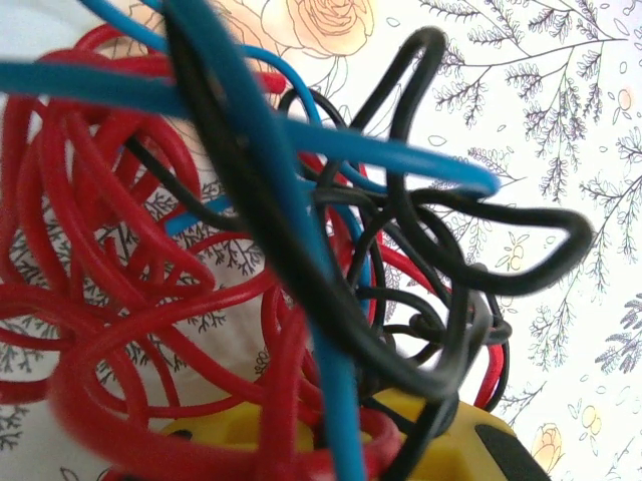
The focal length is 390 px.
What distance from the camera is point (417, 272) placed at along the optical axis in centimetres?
10.2

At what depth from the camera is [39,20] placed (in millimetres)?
77

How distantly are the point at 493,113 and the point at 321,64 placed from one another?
0.064 meters

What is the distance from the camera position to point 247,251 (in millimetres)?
93

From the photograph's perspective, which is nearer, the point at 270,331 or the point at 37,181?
the point at 37,181

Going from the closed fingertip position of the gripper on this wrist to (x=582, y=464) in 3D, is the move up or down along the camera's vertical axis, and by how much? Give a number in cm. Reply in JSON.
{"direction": "down", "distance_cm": 4.9}

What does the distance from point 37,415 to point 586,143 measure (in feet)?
0.625

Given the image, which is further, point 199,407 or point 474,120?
point 474,120

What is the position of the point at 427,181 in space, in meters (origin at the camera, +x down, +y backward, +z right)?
(-0.018, -0.117, 0.031)

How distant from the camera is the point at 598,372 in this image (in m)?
0.151

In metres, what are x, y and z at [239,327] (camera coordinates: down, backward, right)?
(0.020, -0.092, -0.020)

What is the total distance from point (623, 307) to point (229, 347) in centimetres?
16.1

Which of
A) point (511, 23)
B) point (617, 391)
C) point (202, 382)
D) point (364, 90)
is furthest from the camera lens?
point (617, 391)

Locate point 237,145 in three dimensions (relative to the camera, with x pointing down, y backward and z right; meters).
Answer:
(-0.008, -0.034, -0.008)

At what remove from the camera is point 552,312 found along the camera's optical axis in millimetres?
140

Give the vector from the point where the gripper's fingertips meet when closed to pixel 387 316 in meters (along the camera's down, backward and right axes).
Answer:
(-0.013, -0.016, 0.016)

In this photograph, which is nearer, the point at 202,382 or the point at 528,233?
the point at 202,382

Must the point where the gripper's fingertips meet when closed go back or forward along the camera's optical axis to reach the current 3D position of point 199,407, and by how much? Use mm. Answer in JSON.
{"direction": "back", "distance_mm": 23}

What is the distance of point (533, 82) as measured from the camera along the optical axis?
14.0cm

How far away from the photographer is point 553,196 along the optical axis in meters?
0.142

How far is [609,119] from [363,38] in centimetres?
11.8

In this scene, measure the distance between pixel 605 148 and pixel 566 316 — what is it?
71mm

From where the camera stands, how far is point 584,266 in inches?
5.88

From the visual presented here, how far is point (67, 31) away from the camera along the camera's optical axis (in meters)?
0.079

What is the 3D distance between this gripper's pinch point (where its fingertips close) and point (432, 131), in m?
0.079

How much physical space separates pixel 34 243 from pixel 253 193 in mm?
53

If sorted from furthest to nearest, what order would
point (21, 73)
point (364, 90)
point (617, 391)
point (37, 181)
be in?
point (617, 391) → point (364, 90) → point (37, 181) → point (21, 73)
